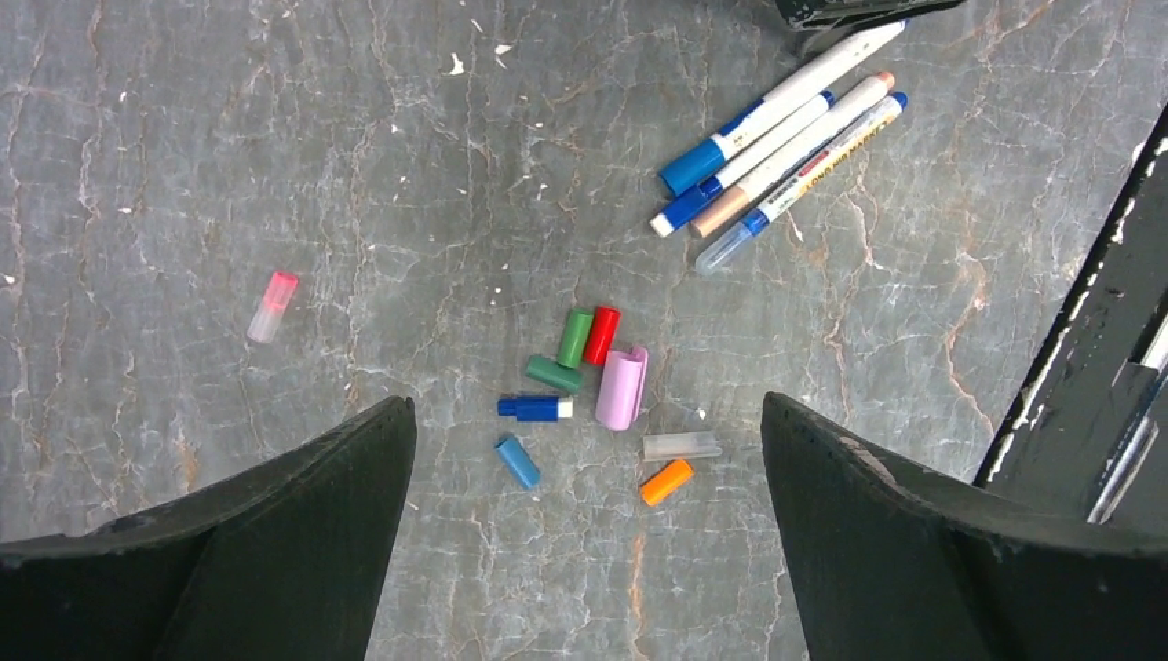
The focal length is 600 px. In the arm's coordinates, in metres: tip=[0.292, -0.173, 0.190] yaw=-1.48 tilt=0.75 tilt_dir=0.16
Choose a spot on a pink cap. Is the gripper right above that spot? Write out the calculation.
Pink cap: pixel (626, 365)
Spot straight below the gripper: (607, 325)
Error right in the picture ~ 0.009 m
Error up in the picture ~ -0.020 m
Picture right, in the arm's axes = (cos(yaw), sin(yaw)) = (cos(-1.48), sin(-1.48)) = (0.091, -0.996)
Picture up, in the arm's axes = (-sin(yaw), cos(yaw)) = (0.996, 0.091)
Move = error right * picture right + error up * picture up = 0.009 * (0.091, -0.996) + (-0.020) * (0.996, 0.091) = (-0.019, -0.011) m
Goal = tip + move = (0.292, -0.173) + (-0.019, -0.011) = (0.273, -0.184) m
Length of the move = sqrt((-0.019)**2 + (-0.011)**2) = 0.022 m
Lined up (within 0.02 m)? 0.022 >= 0.02, so no
